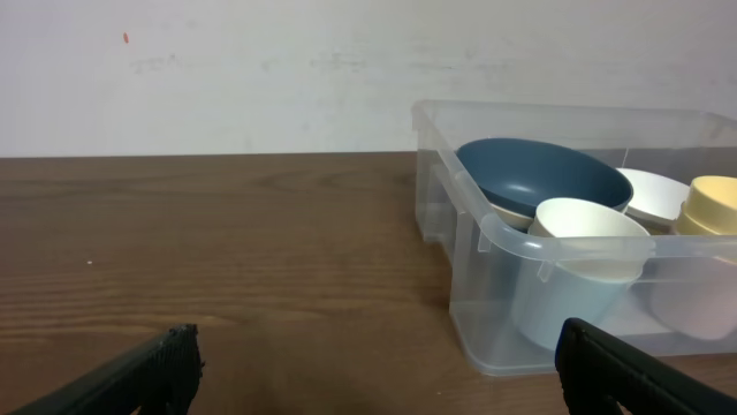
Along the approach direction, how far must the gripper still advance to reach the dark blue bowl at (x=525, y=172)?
34.3cm or so.
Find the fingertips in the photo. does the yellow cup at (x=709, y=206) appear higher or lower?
In the photo, the yellow cup at (x=709, y=206) appears higher than the fingertips.
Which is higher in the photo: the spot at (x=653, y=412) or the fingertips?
In the photo, the fingertips appear higher than the spot at (x=653, y=412).
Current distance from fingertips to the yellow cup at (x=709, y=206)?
That's about 30.5cm.
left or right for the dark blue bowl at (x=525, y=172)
Right, that's it.
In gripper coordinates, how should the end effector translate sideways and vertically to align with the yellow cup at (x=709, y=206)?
Go 24.8cm right and 4.6cm down.
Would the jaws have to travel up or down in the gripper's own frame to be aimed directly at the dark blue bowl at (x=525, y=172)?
Move down.
